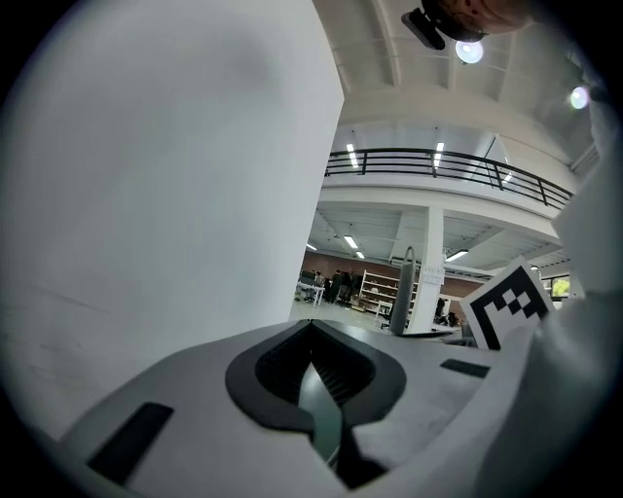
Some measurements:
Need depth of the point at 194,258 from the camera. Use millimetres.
196 millimetres
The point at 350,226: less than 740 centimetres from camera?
yes
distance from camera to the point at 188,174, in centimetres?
17 centimetres
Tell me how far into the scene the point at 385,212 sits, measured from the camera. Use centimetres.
278 centimetres
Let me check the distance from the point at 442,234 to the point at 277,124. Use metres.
2.36 metres
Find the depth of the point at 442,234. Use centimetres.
164 centimetres
